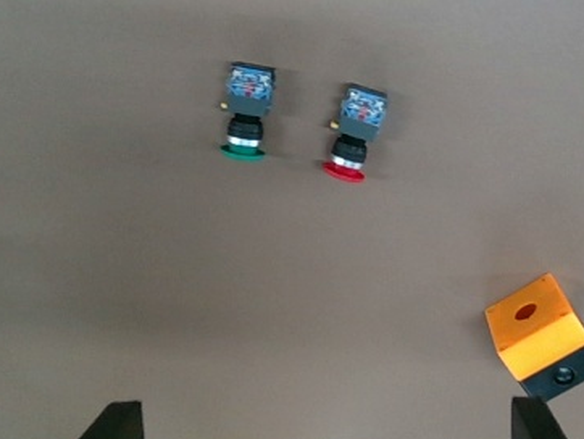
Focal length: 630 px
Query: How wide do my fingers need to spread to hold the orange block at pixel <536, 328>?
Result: about 7.1 cm
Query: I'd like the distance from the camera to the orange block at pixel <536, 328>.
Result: about 51.6 cm
